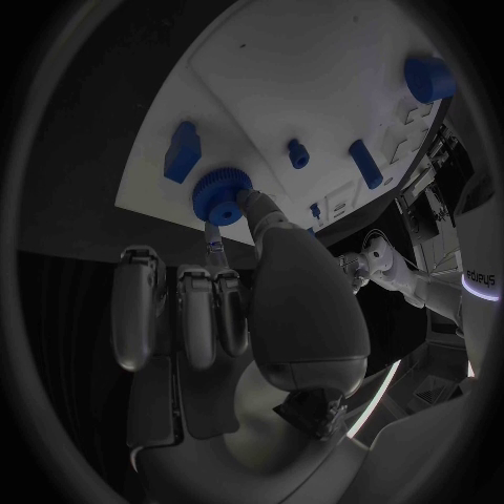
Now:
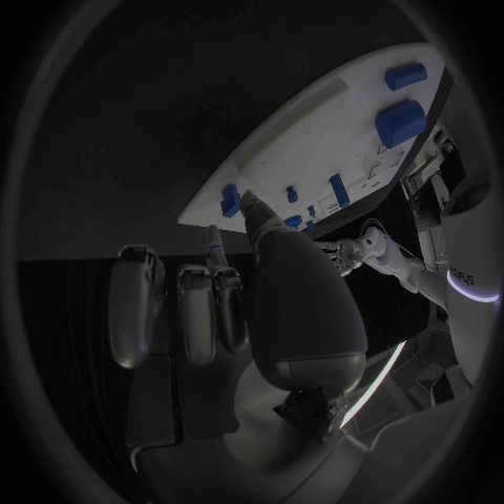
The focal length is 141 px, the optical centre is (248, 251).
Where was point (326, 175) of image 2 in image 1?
[346, 142]
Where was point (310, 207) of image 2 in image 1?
[313, 205]
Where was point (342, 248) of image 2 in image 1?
[346, 263]
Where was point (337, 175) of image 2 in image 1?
[360, 142]
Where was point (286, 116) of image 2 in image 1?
out of view
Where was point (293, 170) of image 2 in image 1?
[301, 101]
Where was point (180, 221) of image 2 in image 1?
[119, 204]
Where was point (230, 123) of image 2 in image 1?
[185, 2]
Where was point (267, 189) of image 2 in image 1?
[253, 137]
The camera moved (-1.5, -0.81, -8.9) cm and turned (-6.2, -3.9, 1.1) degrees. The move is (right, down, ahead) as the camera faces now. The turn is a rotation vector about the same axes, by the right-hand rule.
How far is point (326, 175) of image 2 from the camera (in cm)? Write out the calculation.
In image 1: (346, 142)
Lens distortion: too large to triangulate
Depth ≈ 16.5 cm
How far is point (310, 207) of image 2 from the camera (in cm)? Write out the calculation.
In image 1: (313, 205)
Lens distortion: too large to triangulate
Depth ≈ 28.9 cm
